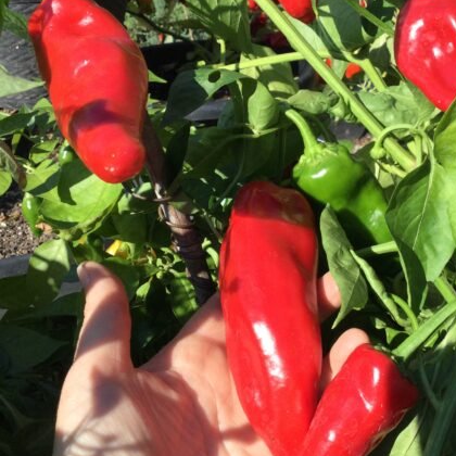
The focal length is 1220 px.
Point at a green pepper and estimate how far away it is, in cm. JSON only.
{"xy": [341, 186], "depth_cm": 61.8}
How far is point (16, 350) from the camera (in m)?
0.658
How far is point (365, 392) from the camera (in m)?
0.544
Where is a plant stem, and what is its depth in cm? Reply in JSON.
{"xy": [311, 55], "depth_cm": 55.8}
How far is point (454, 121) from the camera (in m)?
0.475
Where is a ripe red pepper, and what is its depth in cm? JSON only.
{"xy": [271, 313], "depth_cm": 59.2}
